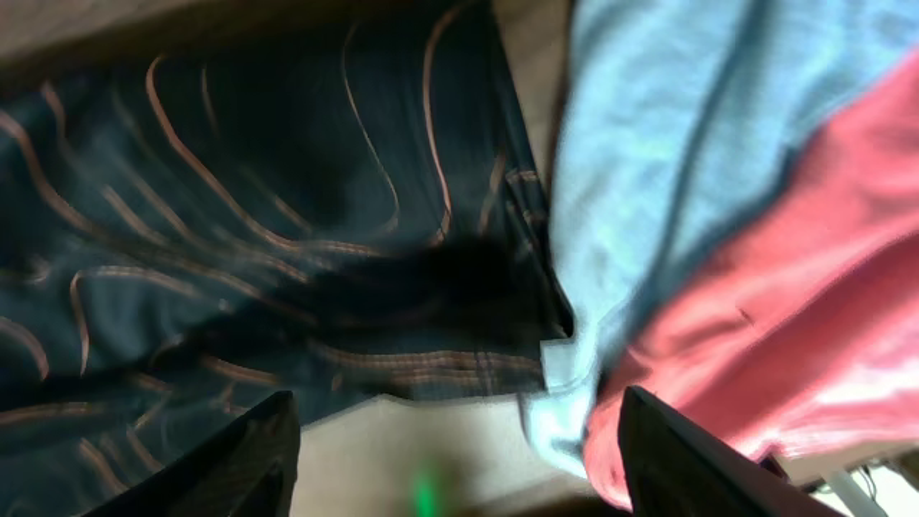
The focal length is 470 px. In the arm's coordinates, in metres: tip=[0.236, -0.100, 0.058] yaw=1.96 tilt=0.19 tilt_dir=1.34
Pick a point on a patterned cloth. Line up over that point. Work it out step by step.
Patterned cloth: at (273, 206)
Going straight down, the gripper lands at: (425, 264)
Error right in the picture ≈ -0.042 m
Error up in the picture ≈ 0.024 m
Picture right, in the arm's axes = (cos(yaw), sin(yaw)) = (cos(1.96), sin(1.96)) = (-0.379, 0.925)
Picture up, in the arm's axes = (-sin(yaw), cos(yaw)) = (-0.925, -0.379)
Move = error right * picture right + error up * picture up = -0.042 * (-0.379, 0.925) + 0.024 * (-0.925, -0.379) = (-0.006, -0.048) m
New position = tip + move = (0.236, -0.100) + (-0.006, -0.048) = (0.230, -0.148) m
Distance to move = sqrt((-0.006)^2 + (-0.048)^2) = 0.048 m
Lined up before moving (within 0.02 m)? 0.048 >= 0.02, so no
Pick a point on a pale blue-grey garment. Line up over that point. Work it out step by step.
Pale blue-grey garment: at (712, 79)
Going straight down, the gripper lands at: (425, 264)
Error right in the picture ≈ 0.081 m
Error up in the picture ≈ 0.055 m
Picture right, in the arm's axes = (cos(yaw), sin(yaw)) = (cos(1.96), sin(1.96)) = (-0.379, 0.925)
Picture up, in the arm's axes = (-sin(yaw), cos(yaw)) = (-0.925, -0.379)
Move = error right * picture right + error up * picture up = 0.081 * (-0.379, 0.925) + 0.055 * (-0.925, -0.379) = (-0.082, 0.054) m
New position = tip + move = (0.236, -0.100) + (-0.082, 0.054) = (0.154, -0.046) m
Distance to move = sqrt((-0.082)^2 + 0.054^2) = 0.098 m
Lined up before moving (within 0.02 m)? 0.098 >= 0.02, so no
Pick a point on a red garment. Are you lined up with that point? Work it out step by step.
Red garment: at (777, 352)
Going straight down, the gripper lands at: (425, 264)
Error right in the picture ≈ 0.137 m
Error up in the picture ≈ -0.046 m
Picture right, in the arm's axes = (cos(yaw), sin(yaw)) = (cos(1.96), sin(1.96)) = (-0.379, 0.925)
Picture up, in the arm's axes = (-sin(yaw), cos(yaw)) = (-0.925, -0.379)
Move = error right * picture right + error up * picture up = 0.137 * (-0.379, 0.925) + (-0.046) * (-0.925, -0.379) = (-0.009, 0.144) m
New position = tip + move = (0.236, -0.100) + (-0.009, 0.144) = (0.227, 0.044) m
Distance to move = sqrt((-0.009)^2 + 0.144^2) = 0.144 m
Lined up (within 0.02 m)? 0.144 >= 0.02, so no
